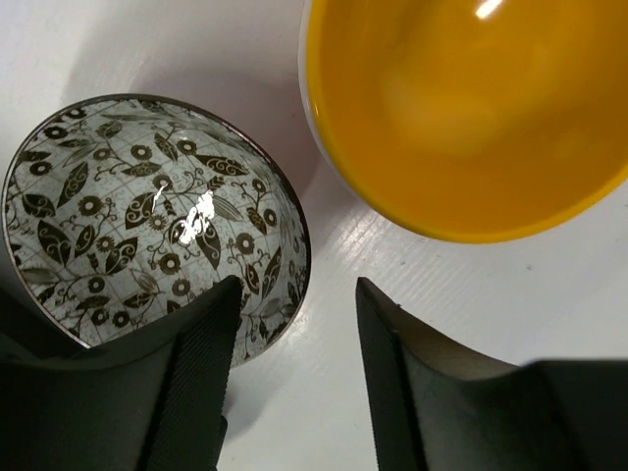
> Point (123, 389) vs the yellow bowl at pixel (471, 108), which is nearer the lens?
Point (123, 389).
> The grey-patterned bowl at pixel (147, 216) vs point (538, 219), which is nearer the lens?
Point (538, 219).
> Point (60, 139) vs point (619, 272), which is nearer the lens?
Point (60, 139).
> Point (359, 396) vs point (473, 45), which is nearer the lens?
Point (473, 45).
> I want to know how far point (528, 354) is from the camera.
229 mm.
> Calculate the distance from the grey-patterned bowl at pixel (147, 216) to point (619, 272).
248 mm.
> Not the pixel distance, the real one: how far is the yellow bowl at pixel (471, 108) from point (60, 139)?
149 mm.
